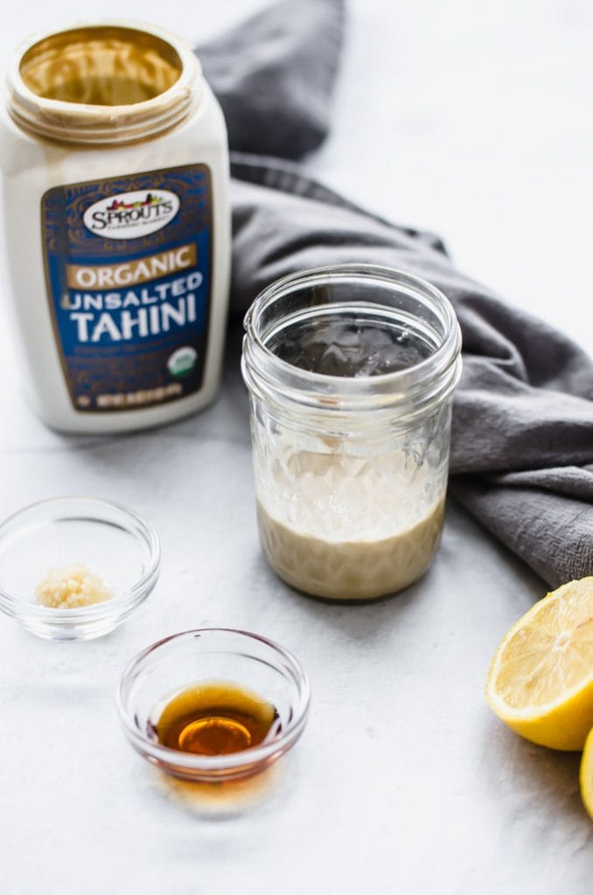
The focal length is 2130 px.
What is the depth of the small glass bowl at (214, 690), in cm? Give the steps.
Opposite edges: (119, 706), (309, 706)
Physical span ≈ 6.1 cm
Span in pixels = 309 - 119 = 190 px
Depth = focal length · physical span / span in pixels = 2130 · 6.1 / 190 = 68.4 cm
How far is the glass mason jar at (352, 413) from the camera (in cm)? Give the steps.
Opposite edges: (352, 265), (352, 601)
Physical span ≈ 11.1 cm
Span in pixels = 601 - 265 = 336 px
Depth = focal length · physical span / span in pixels = 2130 · 11.1 / 336 = 70.4 cm
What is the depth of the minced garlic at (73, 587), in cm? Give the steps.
Opposite edges: (36, 601), (109, 589)
Physical span ≈ 2.5 cm
Span in pixels = √((109 - 36)² + (601 - 589)²) = 74 px
Depth = focal length · physical span / span in pixels = 2130 · 2.5 / 74 = 72.0 cm
